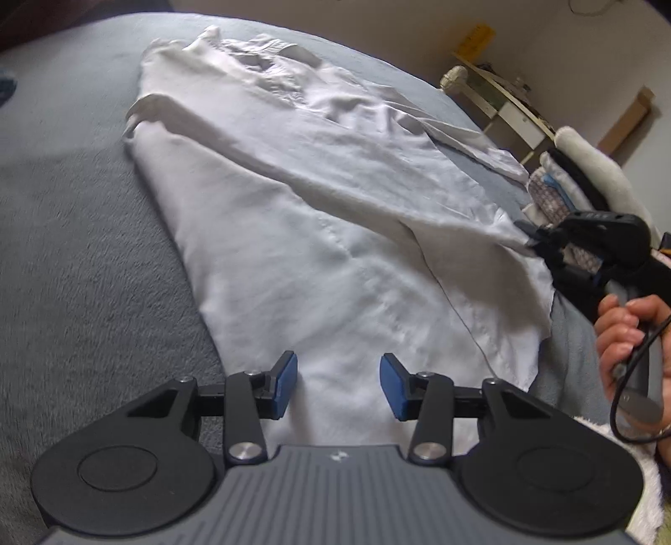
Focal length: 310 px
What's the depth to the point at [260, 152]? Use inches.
9.6 inches from the camera.
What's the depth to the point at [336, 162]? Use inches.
11.3 inches from the camera.
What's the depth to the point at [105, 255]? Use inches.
5.7 inches from the camera.
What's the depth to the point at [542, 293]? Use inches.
13.7 inches from the camera.
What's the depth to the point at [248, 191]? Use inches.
8.5 inches from the camera.
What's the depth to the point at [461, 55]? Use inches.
51.6 inches from the camera.
